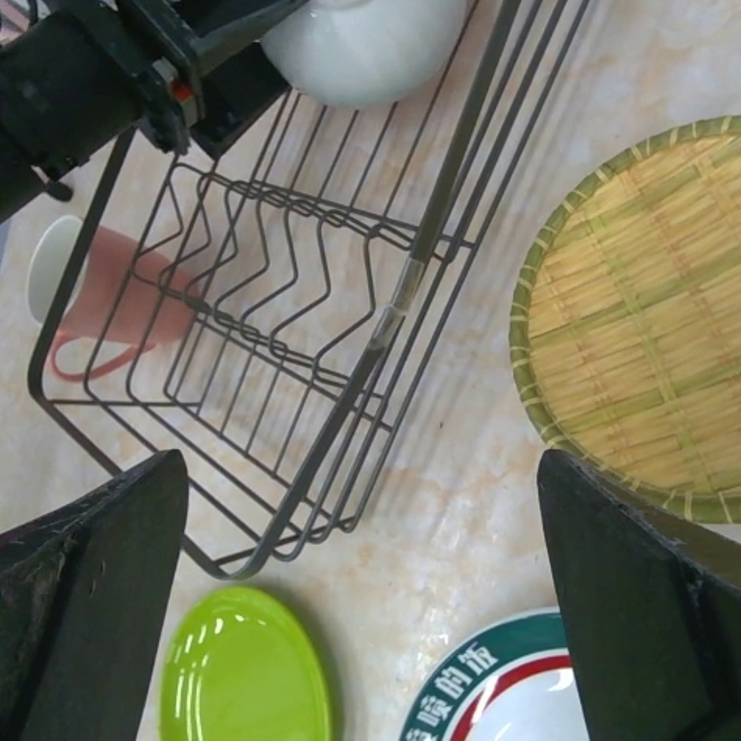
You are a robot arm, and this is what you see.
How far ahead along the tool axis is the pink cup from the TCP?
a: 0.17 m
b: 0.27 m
b
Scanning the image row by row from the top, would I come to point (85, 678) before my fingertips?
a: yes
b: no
b
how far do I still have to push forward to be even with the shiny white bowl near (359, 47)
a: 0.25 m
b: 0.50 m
a
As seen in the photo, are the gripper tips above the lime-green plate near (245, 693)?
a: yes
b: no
a
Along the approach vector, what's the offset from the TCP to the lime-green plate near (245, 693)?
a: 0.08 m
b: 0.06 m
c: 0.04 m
c
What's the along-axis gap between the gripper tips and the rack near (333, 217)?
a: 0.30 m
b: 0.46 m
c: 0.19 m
a
